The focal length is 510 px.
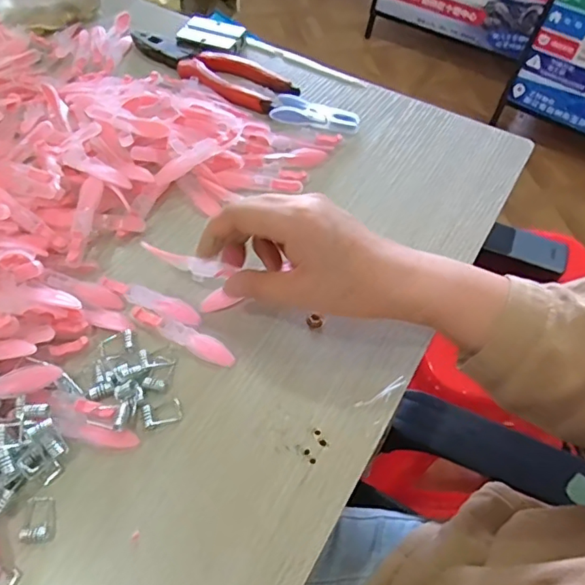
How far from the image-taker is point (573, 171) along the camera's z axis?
1493mm

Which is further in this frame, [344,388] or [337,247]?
[344,388]

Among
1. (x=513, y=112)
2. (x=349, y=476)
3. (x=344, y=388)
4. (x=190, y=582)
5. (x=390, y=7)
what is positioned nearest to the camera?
(x=190, y=582)

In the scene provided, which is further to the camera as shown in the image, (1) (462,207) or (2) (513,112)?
(2) (513,112)

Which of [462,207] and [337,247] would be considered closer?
[337,247]

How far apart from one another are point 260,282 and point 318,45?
5.557 ft

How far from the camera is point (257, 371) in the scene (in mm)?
327

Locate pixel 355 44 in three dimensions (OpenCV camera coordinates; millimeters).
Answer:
(224, -881, 1822)

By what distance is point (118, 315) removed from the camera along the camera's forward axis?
34.7cm

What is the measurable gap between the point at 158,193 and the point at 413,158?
220mm

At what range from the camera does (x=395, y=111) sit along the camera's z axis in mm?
476

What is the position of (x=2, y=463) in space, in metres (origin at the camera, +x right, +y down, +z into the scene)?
(-0.159, 0.094, 0.282)

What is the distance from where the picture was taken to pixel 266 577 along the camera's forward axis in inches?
10.38

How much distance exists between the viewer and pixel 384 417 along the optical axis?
31.3 cm

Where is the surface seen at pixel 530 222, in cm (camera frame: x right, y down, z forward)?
(65.8, -19.3, 141.9)

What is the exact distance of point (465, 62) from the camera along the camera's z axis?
1.844 metres

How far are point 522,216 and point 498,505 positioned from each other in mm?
1224

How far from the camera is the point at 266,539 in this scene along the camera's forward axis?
27.4 cm

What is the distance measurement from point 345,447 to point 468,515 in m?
0.123

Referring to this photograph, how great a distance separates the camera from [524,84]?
4.866ft

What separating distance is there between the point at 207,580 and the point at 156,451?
75 millimetres

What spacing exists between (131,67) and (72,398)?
0.366 meters

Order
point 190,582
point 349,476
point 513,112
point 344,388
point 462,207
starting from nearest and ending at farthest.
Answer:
point 190,582 → point 349,476 → point 344,388 → point 462,207 → point 513,112
